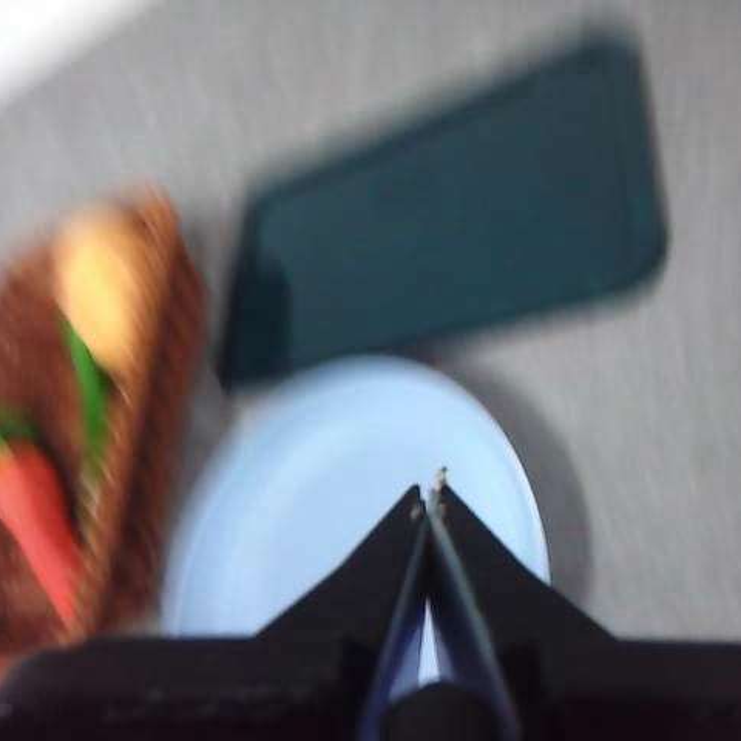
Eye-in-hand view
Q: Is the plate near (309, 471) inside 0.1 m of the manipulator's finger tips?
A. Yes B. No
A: B.
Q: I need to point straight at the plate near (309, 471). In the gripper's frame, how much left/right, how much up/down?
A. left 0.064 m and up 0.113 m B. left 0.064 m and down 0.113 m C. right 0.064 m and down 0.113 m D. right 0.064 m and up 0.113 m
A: B.
